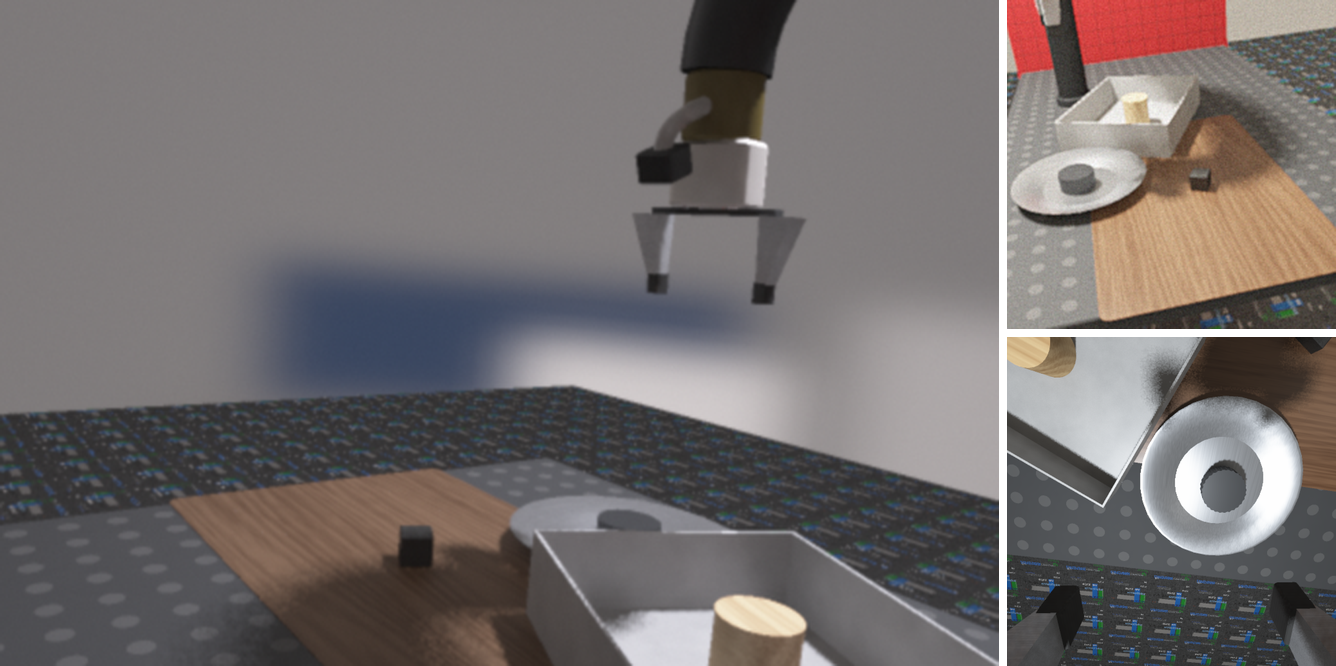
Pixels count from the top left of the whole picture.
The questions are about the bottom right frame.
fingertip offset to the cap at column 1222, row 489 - 6.0 centimeters right, 0.0 centimeters up, 20.9 centimeters forward
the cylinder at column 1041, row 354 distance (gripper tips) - 25.5 centimeters
